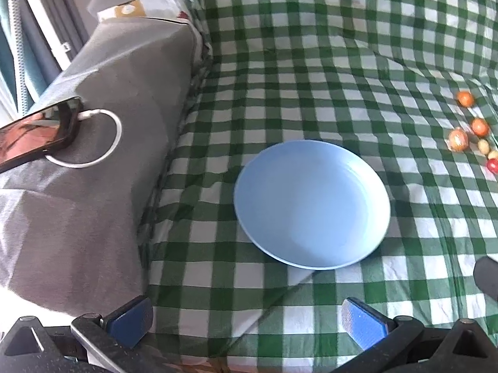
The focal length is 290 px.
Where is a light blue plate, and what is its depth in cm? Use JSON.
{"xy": [310, 203], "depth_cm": 37.1}
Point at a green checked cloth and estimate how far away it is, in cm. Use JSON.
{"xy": [360, 61], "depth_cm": 51.4}
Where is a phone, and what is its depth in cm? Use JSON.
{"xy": [48, 130], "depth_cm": 24.2}
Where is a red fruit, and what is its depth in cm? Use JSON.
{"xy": [494, 165], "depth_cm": 36.9}
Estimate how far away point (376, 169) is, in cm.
40.0
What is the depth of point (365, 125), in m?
0.442
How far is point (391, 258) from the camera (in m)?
0.326
